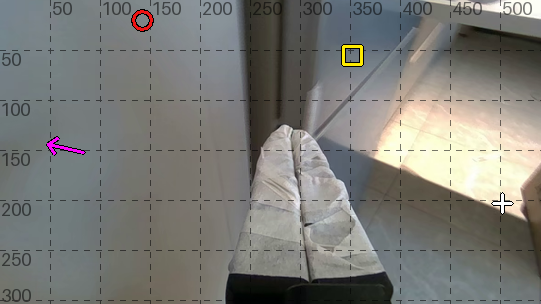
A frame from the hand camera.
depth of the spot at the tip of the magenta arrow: 22.6cm.
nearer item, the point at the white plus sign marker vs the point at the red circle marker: The point at the red circle marker.
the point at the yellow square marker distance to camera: 45.7cm.
